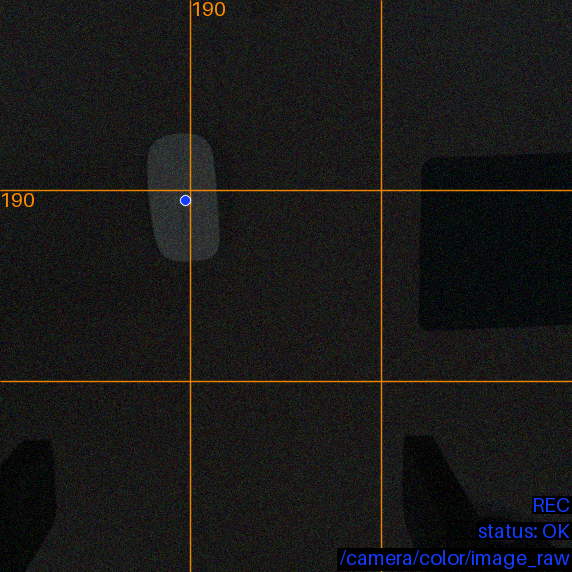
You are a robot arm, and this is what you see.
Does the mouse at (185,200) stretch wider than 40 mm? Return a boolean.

True

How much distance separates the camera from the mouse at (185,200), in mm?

513 mm.

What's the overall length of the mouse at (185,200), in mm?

113 mm.

